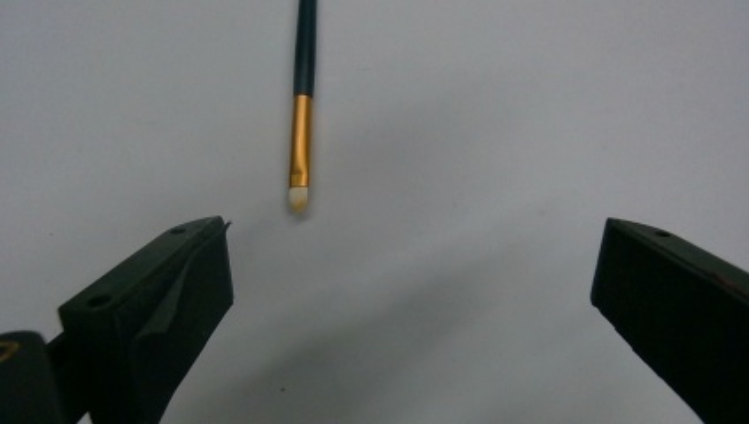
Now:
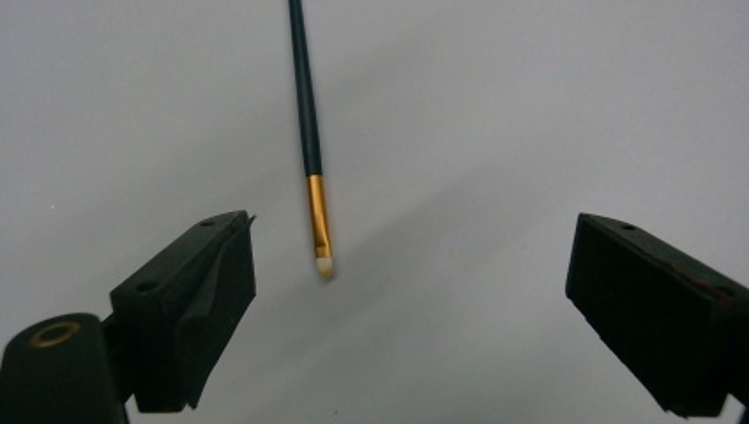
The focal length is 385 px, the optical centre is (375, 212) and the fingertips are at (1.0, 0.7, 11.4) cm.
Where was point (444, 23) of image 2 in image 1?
out of view
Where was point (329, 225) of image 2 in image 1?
[311, 156]
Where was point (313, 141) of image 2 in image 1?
[308, 61]
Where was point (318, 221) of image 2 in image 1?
[298, 146]
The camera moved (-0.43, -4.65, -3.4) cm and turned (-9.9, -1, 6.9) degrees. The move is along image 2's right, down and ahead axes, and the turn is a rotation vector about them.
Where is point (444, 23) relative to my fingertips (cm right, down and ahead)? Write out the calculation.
In image 1: out of view, so can't triangulate
Depth ≈ 18.2 cm
Right of the camera = (x − centre x) × depth ÷ focal length = (444 − 375) × 18.2 ÷ 385 = 3.3 cm
Down from the camera = (y − centre y) × depth ÷ focal length = (23 − 212) × 18.2 ÷ 385 = -8.9 cm
Offset = (right, down, depth) − fingertips = (3.3, -8.9, 18.2) − (1.0, 0.7, 11.4) = (2.3, -9.6, 6.8) cm
Is that point where the fingertips would close? no
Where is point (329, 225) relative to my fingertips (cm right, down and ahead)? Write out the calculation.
In image 1: (311, 156)
Lens distortion: small
Corrected for the turn = (311, 156) rotated by (9.9, 1, -6.9) degrees = (305, 94)
Shift in y = 94 − 225 = -131 px
Pixels from centre = 94 − 212 = -118 px
Depth = (focal length × move down − pixels from centre × move ahead) ÷ shift = (385 × (-4.65) − (-118) × (-3.4)) ÷ (-131) = (-1790.25 − 401.2) ÷ (-131) = -2191.45 ÷ (-131) = 16.7 cm
Right of the camera = (x − centre x) × depth ÷ focal length = (329 − 375) × 16.7 ÷ 385 = -2.0 cm
Down from the camera = (y − centre y) × depth ÷ focal length = (225 − 212) × 16.7 ÷ 385 = 0.6 cm
Offset = (right, down, depth) − fingertips = (-2.0, 0.6, 16.7) − (1.0, 0.7, 11.4) = (-3.0, -0.1, 5.3) cm
Is that point where the fingertips would close? no
